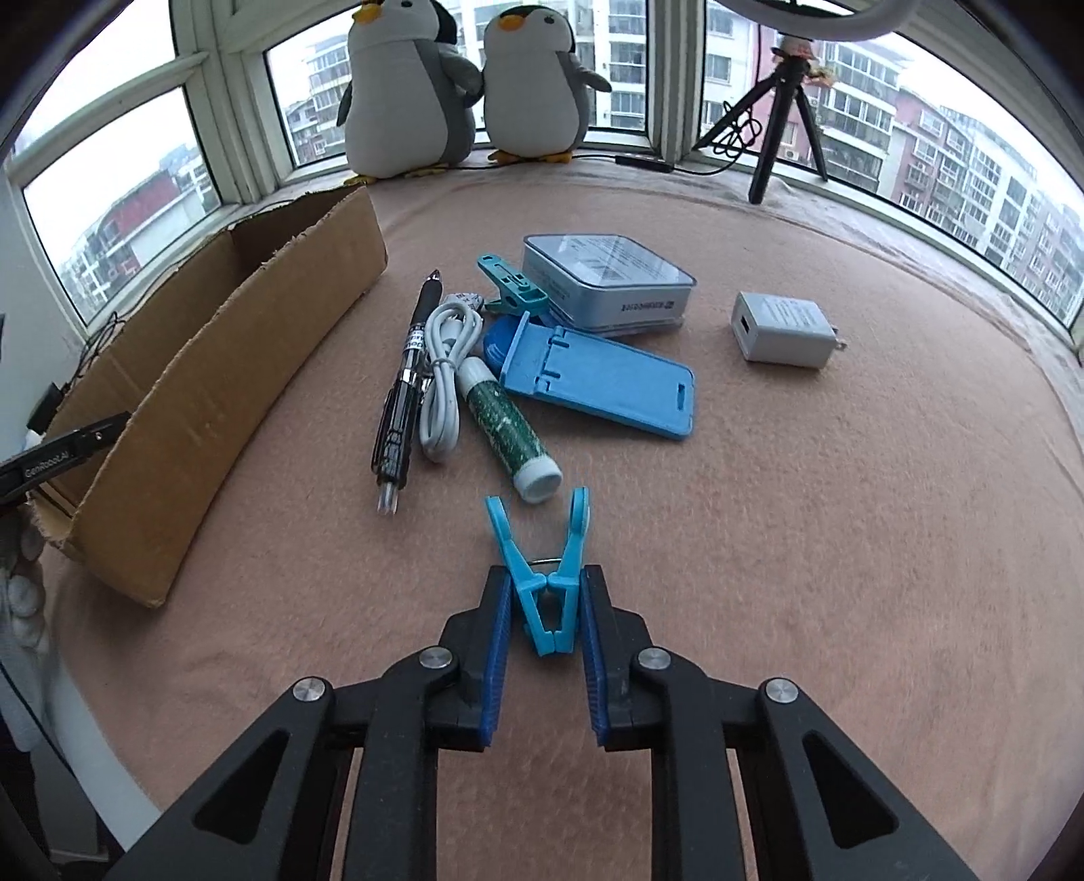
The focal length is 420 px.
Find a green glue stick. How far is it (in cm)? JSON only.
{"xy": [509, 434], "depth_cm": 14.5}
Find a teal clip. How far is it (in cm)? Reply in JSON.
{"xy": [509, 285], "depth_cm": 17.7}
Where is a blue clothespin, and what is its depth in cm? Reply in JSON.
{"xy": [544, 583], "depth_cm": 11.3}
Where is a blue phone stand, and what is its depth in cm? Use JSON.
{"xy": [603, 377], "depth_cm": 16.2}
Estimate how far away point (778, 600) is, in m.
0.120
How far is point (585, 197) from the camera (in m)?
0.312
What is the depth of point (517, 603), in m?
0.117
